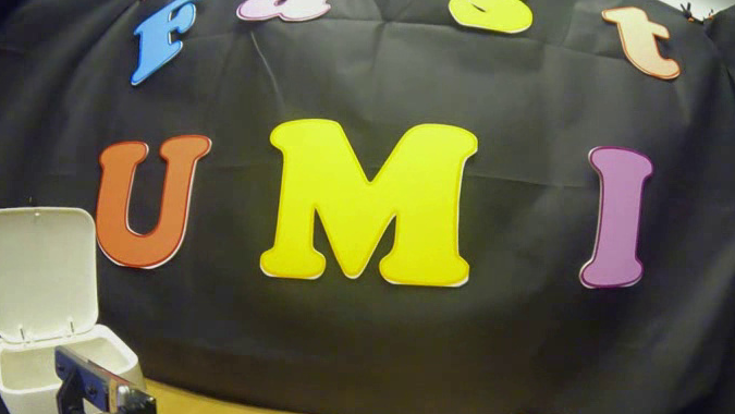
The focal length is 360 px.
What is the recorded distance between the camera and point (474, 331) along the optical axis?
1.802 ft

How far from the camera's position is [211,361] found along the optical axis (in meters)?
0.599

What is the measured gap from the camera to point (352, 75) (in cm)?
65.1

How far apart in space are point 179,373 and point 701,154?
1338mm

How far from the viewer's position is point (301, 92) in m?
0.656

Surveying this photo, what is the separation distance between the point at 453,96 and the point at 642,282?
1.859 feet

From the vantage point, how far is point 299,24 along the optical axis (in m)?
0.691

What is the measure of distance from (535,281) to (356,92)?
0.518m

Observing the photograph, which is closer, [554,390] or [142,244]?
[554,390]

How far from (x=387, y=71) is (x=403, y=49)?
2.91 inches

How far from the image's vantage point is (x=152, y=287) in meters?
0.616

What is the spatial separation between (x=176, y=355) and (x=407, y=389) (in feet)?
1.639

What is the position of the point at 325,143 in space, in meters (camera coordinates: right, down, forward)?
(-0.079, -0.133, 0.624)

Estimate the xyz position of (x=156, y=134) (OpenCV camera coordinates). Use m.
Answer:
(-0.492, -0.213, 0.684)

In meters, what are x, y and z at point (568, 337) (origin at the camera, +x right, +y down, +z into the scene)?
(0.381, 0.272, 0.536)

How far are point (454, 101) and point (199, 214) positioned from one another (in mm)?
539

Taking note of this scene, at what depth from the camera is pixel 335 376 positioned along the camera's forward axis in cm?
58.0

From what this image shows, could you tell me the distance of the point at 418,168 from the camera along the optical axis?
1.947 ft

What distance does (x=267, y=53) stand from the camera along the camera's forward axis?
2.239ft
